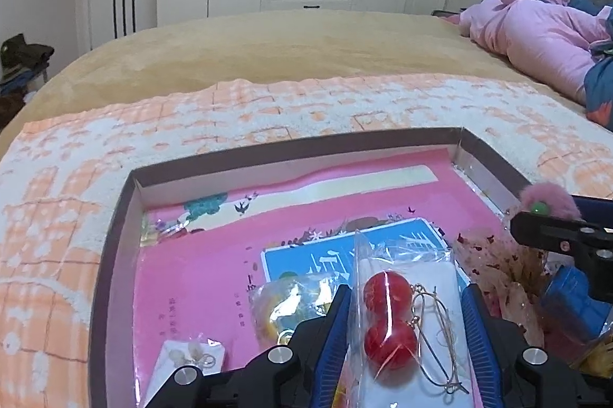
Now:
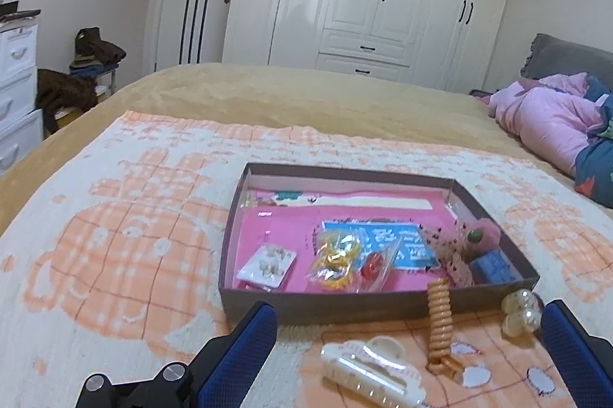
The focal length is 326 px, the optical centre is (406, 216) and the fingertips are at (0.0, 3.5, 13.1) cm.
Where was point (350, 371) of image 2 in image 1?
out of view
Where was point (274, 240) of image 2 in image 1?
[186, 320]
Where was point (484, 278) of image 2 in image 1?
[574, 324]
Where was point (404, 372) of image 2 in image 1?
out of view
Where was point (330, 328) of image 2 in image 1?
out of view
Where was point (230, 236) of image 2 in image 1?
[106, 327]
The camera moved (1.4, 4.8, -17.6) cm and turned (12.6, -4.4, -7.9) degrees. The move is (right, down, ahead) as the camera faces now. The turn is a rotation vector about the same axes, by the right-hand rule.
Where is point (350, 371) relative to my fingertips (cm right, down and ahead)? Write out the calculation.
Same point in image 1: out of view, so can't triangulate
Depth by eye ≈ 19.2 cm
Right of the camera ≈ -3.7 cm
Down from the camera ≈ 10.1 cm
Offset = (right, down, depth) − fingertips = (-3.7, 10.1, 19.2) − (0.0, 3.5, 13.1) = (-3.7, 6.6, 6.1) cm
If I closed now, would that point be between the fingertips? no
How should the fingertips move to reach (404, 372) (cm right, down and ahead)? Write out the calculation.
Same point in image 1: out of view, so can't triangulate
Depth by eye ≈ 19.9 cm
Right of the camera ≈ -0.2 cm
Down from the camera ≈ 10.4 cm
Offset = (right, down, depth) − fingertips = (-0.2, 10.4, 19.9) − (0.0, 3.5, 13.1) = (-0.2, 6.9, 6.8) cm
If I closed now, would that point be between the fingertips? no
